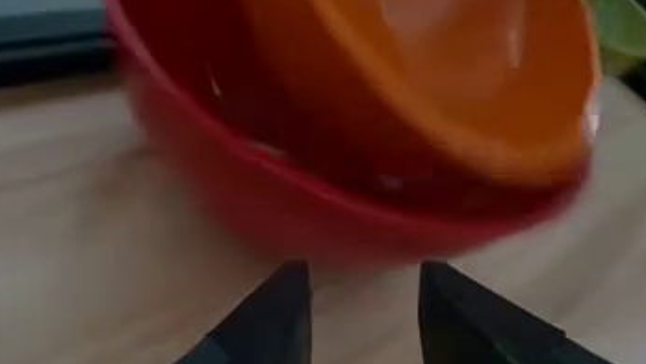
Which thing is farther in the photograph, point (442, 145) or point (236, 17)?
point (236, 17)

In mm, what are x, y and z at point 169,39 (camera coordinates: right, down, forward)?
(-83, -77, 325)

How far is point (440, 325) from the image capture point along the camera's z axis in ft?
0.30

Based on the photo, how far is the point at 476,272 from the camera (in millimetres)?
377

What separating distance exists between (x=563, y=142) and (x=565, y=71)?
5.5 centimetres

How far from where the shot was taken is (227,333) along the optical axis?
0.07 m

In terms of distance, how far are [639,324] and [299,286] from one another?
0.39 m

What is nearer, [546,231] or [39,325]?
[39,325]

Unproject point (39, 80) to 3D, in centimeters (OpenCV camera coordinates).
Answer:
(-16.1, -5.8, 33.9)

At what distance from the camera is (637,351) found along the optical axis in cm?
38.4

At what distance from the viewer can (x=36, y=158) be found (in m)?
0.30

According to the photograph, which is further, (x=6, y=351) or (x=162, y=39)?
(x=162, y=39)

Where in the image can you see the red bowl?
[221,127]

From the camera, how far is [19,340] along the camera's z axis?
24.3 centimetres

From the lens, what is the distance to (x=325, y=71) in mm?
237

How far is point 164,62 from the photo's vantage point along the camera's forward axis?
12.75 inches

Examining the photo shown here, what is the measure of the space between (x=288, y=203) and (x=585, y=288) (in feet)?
0.90

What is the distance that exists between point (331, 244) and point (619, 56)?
15.97 inches
